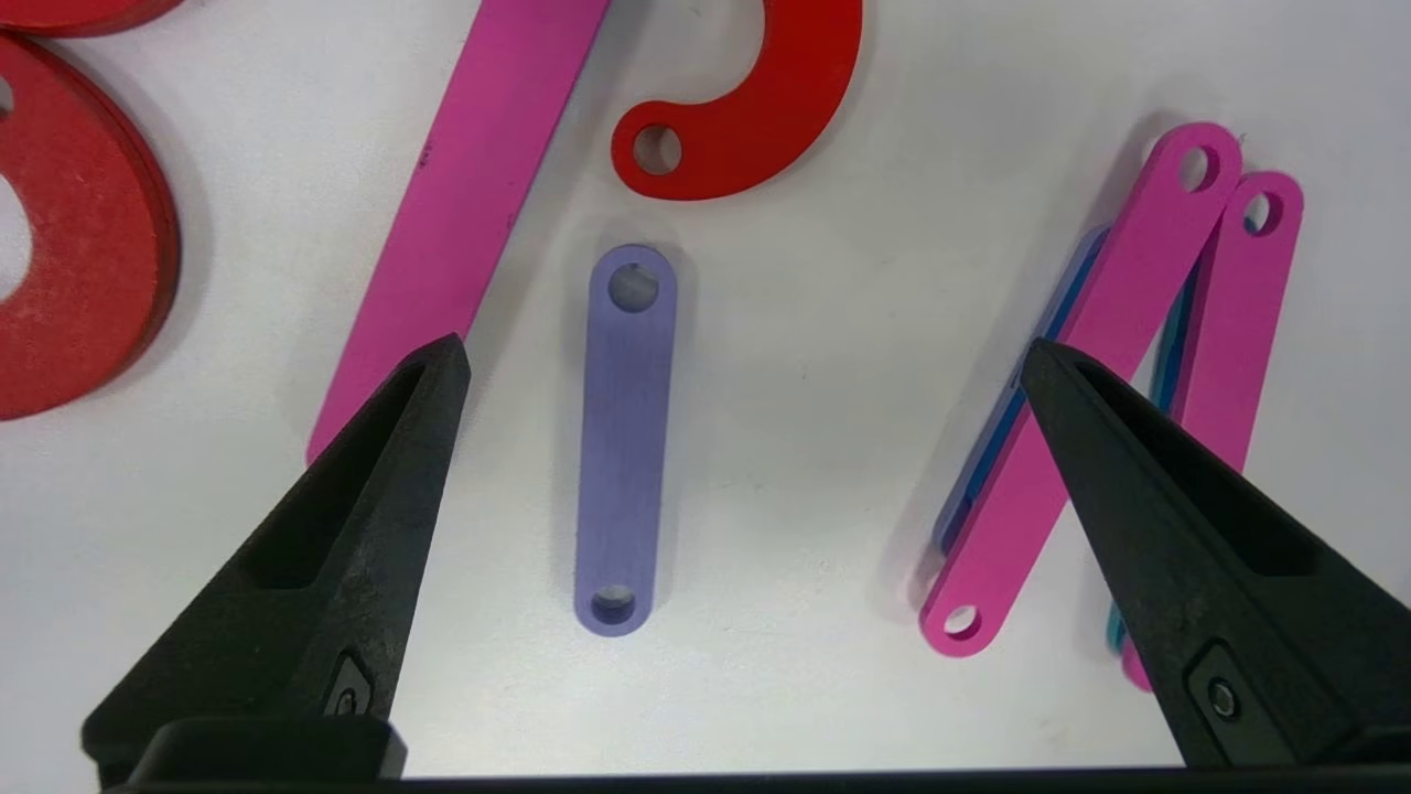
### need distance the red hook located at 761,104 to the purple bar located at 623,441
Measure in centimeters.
The distance is about 7.4 centimeters.

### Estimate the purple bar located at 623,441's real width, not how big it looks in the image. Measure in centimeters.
1.8 centimeters

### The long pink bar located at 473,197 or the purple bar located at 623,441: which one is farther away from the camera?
The purple bar is further away.

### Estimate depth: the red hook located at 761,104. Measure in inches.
Depth: 5.4 inches.

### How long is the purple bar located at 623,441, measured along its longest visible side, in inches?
I'd put the purple bar located at 623,441 at 3.4 inches.

